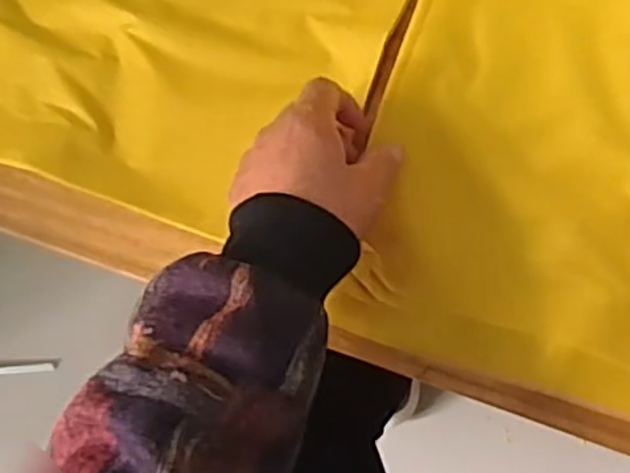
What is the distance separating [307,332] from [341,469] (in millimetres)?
182

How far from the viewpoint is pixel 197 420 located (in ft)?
1.07

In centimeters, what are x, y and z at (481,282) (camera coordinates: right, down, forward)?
(9.4, 2.6, 41.6)

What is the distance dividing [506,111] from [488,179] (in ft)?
0.14

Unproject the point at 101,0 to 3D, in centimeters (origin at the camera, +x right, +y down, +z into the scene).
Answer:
(-12.9, -14.7, 52.7)

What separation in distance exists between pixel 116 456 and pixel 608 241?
271mm

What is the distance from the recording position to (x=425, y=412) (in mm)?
852

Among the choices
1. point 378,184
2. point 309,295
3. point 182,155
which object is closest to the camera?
point 309,295

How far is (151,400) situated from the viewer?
1.049 feet

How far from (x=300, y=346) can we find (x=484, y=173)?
0.16 m

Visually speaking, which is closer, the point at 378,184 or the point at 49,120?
the point at 378,184

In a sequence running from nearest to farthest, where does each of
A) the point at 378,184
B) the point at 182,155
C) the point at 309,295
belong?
the point at 309,295 → the point at 378,184 → the point at 182,155

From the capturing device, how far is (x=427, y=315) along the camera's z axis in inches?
16.71

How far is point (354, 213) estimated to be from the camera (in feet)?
1.27

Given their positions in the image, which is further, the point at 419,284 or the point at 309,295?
the point at 419,284

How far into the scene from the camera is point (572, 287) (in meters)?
0.40

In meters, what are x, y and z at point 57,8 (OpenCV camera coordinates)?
(-0.156, -0.141, 0.531)

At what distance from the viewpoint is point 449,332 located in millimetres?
420

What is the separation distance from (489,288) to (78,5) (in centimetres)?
31.7

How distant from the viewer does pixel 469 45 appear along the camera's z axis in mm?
453

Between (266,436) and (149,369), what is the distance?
5.7 cm

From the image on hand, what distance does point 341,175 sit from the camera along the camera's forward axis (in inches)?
15.40
